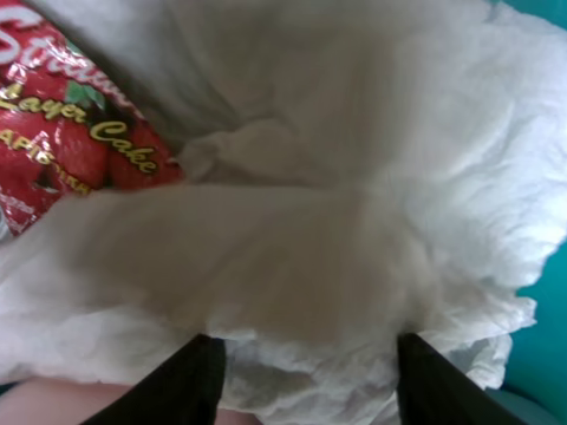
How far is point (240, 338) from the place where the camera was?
9.2cm

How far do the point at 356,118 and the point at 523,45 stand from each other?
0.037 meters

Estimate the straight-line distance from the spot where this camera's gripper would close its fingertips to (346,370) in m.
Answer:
0.011

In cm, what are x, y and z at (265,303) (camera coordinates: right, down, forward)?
(-0.4, 2.2, 9.2)

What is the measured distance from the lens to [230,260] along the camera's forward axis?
3.72 inches

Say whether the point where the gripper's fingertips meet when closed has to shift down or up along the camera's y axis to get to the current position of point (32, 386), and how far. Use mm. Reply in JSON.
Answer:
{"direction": "down", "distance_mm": 18}

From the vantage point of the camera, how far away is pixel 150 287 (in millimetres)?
97

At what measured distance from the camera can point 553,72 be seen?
7.4cm

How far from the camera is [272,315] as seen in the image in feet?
0.301

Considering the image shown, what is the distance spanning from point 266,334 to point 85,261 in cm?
4.8

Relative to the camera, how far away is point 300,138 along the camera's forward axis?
9.2cm

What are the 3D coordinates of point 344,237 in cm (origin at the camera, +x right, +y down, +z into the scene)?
(1.5, 0.6, 9.1)

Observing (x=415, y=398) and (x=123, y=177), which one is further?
(x=123, y=177)

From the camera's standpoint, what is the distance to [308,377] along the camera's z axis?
3.82 inches

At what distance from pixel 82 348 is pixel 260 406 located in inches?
1.94

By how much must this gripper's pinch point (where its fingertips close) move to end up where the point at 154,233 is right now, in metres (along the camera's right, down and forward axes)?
(-0.038, -0.029, 0.002)

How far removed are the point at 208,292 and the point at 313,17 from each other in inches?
2.69

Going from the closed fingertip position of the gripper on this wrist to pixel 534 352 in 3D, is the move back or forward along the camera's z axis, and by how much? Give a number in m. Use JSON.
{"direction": "forward", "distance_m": 0.036}

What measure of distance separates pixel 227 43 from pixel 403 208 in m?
0.057

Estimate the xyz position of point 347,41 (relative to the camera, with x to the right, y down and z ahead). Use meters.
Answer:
(0.014, -0.037, 0.083)

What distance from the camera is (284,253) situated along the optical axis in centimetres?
9.4

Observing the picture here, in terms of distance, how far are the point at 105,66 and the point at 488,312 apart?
11.5cm

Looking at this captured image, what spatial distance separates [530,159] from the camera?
0.268 feet
